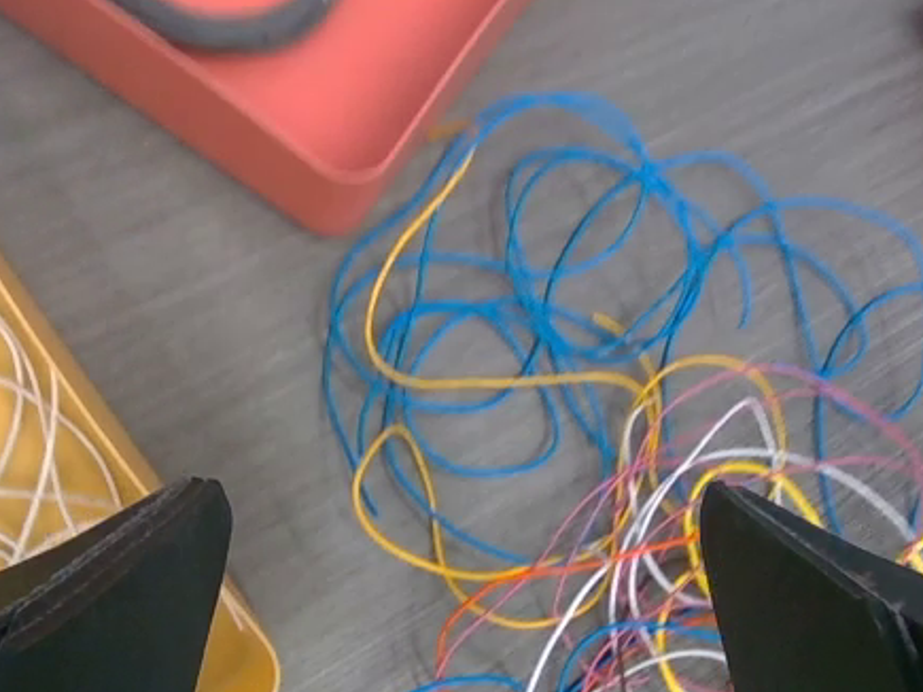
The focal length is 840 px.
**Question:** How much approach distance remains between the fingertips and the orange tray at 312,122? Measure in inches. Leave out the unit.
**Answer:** 7.6

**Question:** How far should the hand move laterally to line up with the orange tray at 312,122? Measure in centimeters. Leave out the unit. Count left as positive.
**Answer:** 5.7

